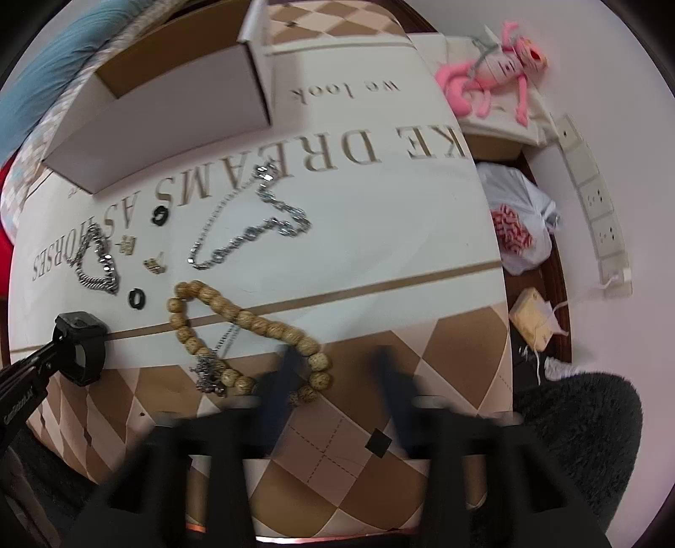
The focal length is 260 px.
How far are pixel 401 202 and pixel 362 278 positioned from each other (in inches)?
1.95

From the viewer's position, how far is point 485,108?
42.9 centimetres

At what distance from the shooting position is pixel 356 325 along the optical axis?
130mm

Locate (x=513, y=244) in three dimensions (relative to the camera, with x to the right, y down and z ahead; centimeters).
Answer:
(36.2, -8.6, 43.4)

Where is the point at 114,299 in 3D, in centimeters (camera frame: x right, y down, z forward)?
(-15.1, 0.9, 13.1)

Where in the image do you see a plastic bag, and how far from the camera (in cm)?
(519, 219), 41.2 cm

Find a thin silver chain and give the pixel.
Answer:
[249, 219]

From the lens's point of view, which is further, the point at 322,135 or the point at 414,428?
the point at 322,135

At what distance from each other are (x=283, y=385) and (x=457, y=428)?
0.192 ft

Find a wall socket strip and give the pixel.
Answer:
(595, 198)

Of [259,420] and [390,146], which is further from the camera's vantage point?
[390,146]

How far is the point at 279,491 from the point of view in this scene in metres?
0.116

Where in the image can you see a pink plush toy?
[494, 76]

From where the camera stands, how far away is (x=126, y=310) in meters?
0.131

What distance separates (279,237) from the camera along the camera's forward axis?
5.36 inches

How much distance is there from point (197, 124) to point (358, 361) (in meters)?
0.173

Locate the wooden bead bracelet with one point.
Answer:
(249, 321)

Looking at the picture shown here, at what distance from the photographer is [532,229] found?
1.325 feet

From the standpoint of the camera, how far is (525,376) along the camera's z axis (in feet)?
1.675

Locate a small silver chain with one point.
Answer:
(211, 371)

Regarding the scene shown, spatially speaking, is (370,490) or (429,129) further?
(429,129)

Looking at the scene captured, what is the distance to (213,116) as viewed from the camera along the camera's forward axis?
12.3cm

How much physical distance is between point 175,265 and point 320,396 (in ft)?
0.367
